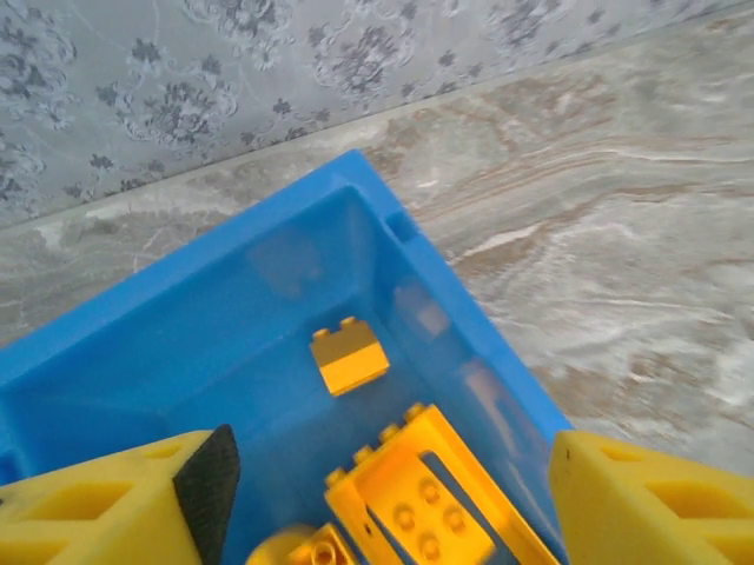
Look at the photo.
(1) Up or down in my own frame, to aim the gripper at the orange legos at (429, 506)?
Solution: down
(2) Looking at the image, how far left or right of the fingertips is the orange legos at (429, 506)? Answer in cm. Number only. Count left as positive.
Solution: -1.9
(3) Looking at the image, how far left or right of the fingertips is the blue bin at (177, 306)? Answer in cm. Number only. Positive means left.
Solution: 7.5
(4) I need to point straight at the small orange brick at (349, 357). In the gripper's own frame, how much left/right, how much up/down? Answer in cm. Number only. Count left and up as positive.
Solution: (1.9, -5.8)
